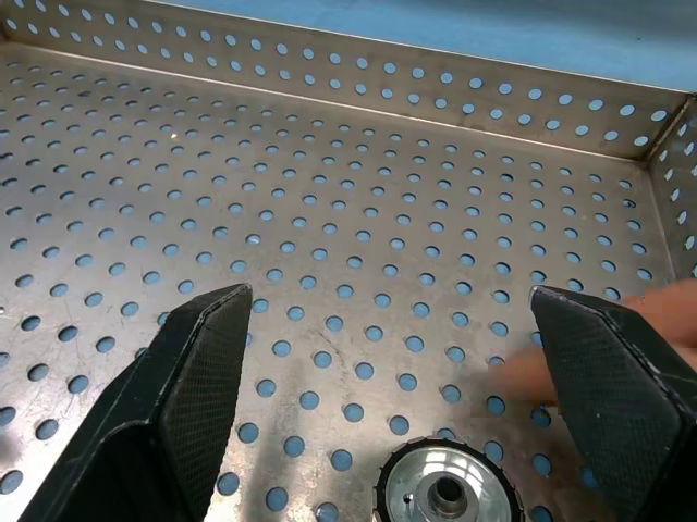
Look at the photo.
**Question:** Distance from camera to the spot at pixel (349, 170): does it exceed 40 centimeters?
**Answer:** Nope

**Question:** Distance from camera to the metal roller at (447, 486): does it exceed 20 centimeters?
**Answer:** Nope

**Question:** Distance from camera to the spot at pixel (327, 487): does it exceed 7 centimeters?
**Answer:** Yep

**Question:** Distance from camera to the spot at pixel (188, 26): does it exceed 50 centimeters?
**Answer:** Nope

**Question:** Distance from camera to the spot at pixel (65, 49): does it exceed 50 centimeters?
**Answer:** Nope

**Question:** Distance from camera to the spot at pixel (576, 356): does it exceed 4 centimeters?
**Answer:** Yep

